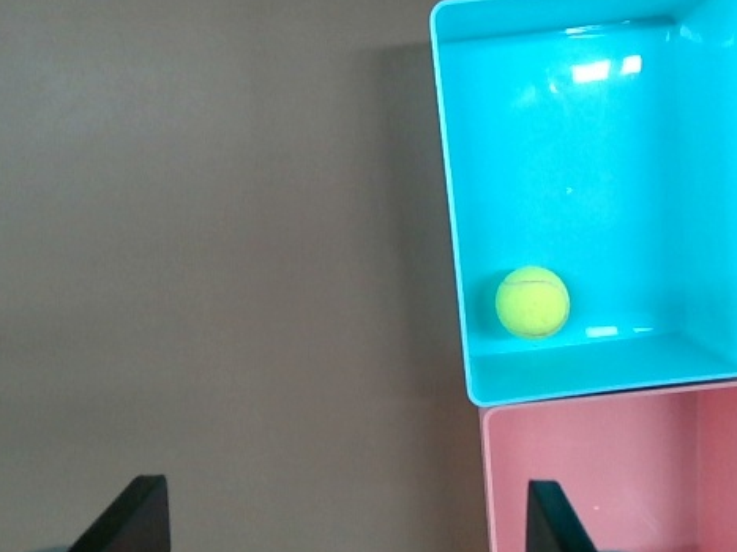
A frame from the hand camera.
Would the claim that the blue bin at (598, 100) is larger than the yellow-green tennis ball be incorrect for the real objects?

No.

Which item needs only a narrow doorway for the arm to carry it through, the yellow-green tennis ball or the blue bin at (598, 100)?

The yellow-green tennis ball.

